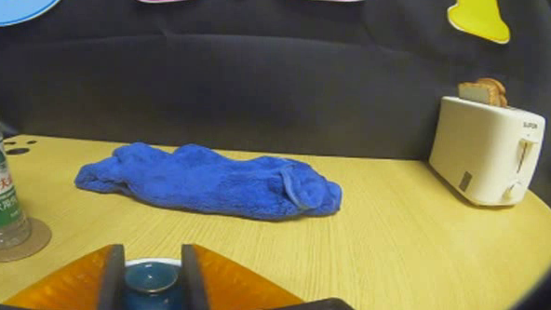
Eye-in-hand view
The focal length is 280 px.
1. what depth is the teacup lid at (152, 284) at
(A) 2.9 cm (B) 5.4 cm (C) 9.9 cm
C
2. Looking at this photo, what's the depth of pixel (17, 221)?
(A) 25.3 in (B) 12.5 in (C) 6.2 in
C
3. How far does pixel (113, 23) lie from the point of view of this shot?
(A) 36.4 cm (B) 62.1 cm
A
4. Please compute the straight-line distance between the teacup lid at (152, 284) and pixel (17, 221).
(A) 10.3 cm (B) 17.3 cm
B
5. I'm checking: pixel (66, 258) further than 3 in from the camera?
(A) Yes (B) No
A
